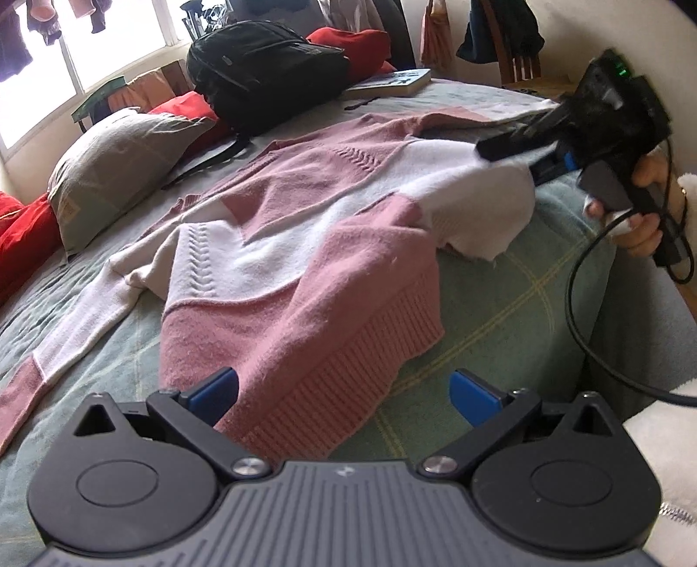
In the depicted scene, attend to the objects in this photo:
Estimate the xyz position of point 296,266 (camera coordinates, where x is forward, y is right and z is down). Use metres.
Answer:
(0.273, -0.041, -0.023)

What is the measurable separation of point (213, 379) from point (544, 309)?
0.229m

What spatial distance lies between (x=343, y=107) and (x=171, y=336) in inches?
26.75

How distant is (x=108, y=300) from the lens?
1.026 ft

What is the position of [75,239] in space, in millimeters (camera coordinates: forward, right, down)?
(517, -584, -119)

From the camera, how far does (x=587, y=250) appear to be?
235 mm

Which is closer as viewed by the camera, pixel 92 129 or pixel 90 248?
pixel 90 248

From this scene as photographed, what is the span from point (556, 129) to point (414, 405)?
189mm

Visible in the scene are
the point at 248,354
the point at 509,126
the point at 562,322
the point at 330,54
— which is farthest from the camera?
the point at 330,54

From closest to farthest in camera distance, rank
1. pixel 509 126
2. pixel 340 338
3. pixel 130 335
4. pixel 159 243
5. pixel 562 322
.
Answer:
pixel 340 338 → pixel 562 322 → pixel 130 335 → pixel 159 243 → pixel 509 126

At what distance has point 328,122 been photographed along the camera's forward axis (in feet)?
1.960

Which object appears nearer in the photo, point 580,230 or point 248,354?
point 248,354

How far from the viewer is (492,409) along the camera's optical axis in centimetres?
9.6

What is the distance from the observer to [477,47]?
0.979 metres

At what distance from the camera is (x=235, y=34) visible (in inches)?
23.84

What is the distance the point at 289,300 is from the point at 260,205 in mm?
168

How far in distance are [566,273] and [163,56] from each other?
264.2 cm

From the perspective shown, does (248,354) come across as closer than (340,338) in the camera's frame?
No

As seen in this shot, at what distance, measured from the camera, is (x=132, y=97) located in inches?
49.08

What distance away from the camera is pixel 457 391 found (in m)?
0.126

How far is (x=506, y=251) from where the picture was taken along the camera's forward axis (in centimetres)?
24.3

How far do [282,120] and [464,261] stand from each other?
2.091ft

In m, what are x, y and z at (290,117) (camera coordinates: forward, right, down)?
(0.697, -0.131, -0.428)
